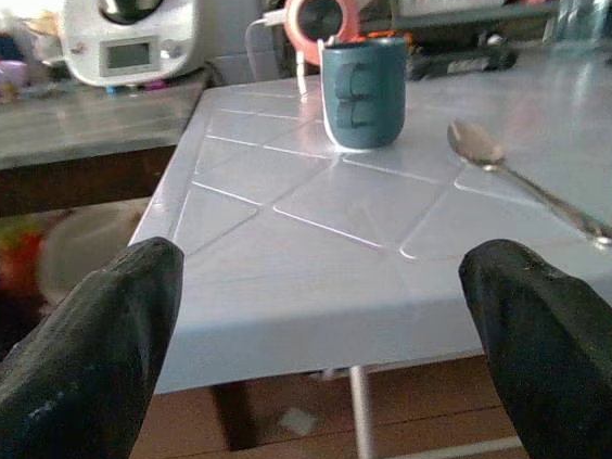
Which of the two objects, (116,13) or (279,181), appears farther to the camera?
(116,13)

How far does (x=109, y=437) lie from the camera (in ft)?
0.212

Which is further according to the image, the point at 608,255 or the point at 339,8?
the point at 339,8

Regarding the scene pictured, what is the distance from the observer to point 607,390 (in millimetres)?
60

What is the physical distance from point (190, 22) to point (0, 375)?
3.157 ft

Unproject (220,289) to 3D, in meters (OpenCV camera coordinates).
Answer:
(-0.045, 0.031, 0.226)

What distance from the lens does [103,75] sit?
873 millimetres

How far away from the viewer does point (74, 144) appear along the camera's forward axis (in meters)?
0.556

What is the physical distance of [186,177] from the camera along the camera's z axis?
0.400 m

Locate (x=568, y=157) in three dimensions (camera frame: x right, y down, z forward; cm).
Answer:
(21.3, -5.8, 36.3)

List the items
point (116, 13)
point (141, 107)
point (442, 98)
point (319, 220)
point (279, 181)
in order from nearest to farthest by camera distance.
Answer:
point (319, 220)
point (279, 181)
point (442, 98)
point (141, 107)
point (116, 13)

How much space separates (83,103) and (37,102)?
14.0 centimetres

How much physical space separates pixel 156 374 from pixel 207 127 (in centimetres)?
51.8

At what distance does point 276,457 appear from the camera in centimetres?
91.7

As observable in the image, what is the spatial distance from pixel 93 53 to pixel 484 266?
3.244 ft

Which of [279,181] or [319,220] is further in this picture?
[279,181]

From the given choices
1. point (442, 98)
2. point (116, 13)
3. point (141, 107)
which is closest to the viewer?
point (442, 98)

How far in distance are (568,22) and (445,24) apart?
0.208 metres

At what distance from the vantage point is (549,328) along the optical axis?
0.236 feet

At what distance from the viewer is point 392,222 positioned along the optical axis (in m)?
0.280

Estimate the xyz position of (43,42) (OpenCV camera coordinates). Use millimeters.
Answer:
(-641, -456, 1043)

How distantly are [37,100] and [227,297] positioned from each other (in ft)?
3.007

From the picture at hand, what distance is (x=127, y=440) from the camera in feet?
0.230
